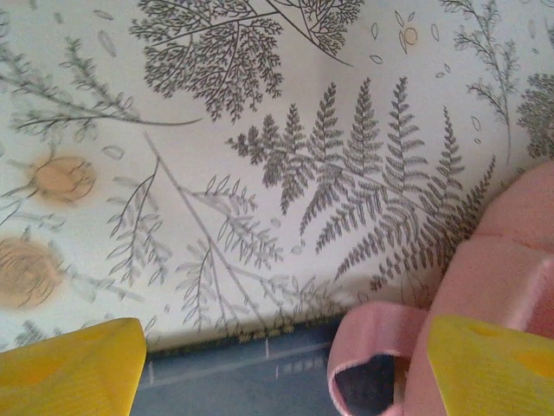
Q: If you measured straight from the dark blue book @ 242,373 to the surface at 206,20 with a ruler, what would you get, in cm? Number only.
A: 14.9
Q: Measure how far the surface at 522,283 and the surface at 136,191 are from each other. Measure in cm. Number only.
A: 15.7
Q: Which of these is closer to the viewer: the surface at 123,329 or the dark blue book @ 242,373?
A: surface at 123,329
Q: So how far away from us is the surface at 514,399 in this picture, in cm? Number only.
A: 6.1
Q: Of the surface at 522,283 and the surface at 360,204, which has the smaller depth?
A: surface at 522,283
Q: How far off is the surface at 299,155 from whoever took this picture, in cm? Number only.
A: 15.0
